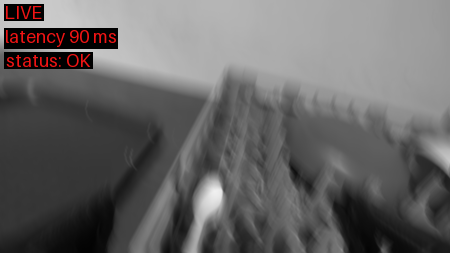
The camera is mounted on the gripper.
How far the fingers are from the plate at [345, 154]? Estimated at 25.1 centimeters.
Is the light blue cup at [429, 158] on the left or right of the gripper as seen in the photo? Right, as far as I can tell.
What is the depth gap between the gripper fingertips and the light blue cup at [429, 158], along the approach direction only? About 21.5 centimeters along the axis.
